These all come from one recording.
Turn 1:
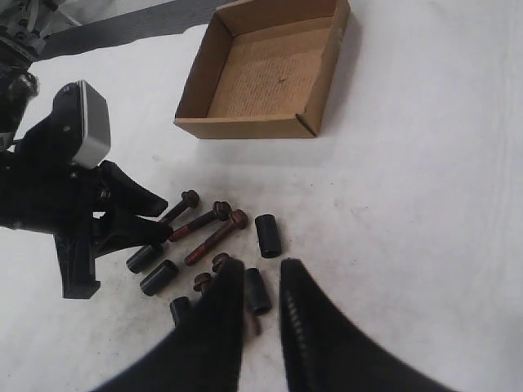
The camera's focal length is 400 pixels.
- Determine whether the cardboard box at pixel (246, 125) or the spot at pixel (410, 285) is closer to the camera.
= spot at pixel (410, 285)
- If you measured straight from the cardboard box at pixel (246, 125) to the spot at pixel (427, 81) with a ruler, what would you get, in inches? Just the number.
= 6.4
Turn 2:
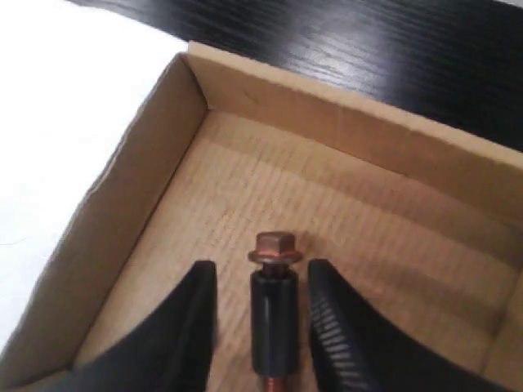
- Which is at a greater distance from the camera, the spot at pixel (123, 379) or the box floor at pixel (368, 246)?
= box floor at pixel (368, 246)
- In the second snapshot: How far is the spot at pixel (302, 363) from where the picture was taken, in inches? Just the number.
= 6.3
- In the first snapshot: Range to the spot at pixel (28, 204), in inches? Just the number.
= 10.9
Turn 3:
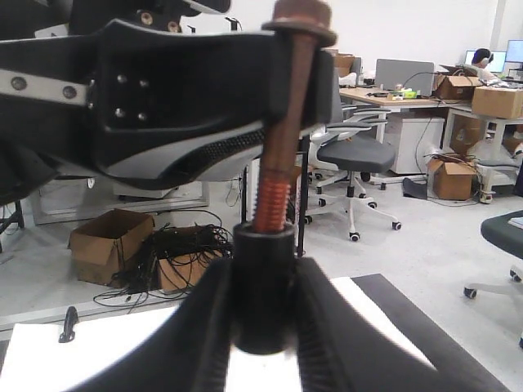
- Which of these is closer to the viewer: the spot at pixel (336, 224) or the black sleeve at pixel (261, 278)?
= black sleeve at pixel (261, 278)
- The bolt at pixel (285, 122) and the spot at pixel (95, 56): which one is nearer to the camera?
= bolt at pixel (285, 122)
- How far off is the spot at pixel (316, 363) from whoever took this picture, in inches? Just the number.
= 3.3
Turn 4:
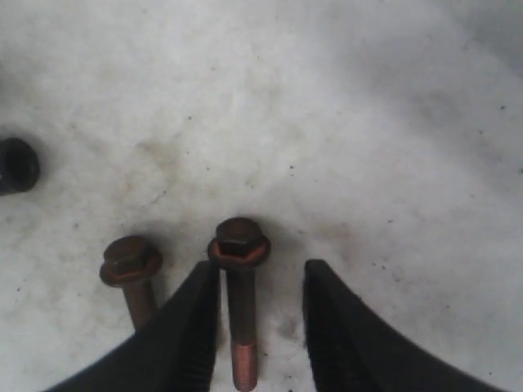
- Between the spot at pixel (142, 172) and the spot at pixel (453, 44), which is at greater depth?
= spot at pixel (142, 172)
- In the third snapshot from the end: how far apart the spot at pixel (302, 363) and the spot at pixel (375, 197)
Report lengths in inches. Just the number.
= 2.9
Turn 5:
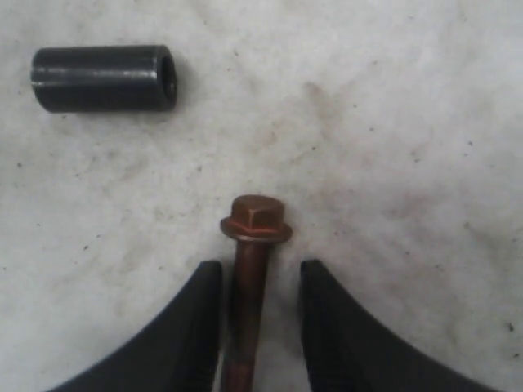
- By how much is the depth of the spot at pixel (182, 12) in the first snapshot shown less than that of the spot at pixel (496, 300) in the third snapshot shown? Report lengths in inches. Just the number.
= 54.4
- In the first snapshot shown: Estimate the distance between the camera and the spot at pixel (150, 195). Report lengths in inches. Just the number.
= 15.2
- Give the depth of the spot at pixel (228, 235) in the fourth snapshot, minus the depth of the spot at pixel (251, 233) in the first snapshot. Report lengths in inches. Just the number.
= -9.2
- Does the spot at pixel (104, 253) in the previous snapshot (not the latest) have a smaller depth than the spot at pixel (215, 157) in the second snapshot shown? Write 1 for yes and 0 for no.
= 1
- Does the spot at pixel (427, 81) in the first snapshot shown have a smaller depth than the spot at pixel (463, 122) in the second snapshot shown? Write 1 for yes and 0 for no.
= 0
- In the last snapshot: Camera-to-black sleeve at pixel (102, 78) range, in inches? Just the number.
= 4.1
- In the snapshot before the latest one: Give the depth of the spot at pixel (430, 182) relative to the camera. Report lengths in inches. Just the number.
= 5.0
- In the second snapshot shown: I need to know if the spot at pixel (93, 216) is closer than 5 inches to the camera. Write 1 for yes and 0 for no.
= 0
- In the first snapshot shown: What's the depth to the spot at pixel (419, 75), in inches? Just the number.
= 13.4
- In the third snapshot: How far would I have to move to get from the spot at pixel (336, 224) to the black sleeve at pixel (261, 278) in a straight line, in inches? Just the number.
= 108.5
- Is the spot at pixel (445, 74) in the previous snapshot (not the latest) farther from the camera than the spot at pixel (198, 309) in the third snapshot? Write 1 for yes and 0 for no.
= 1
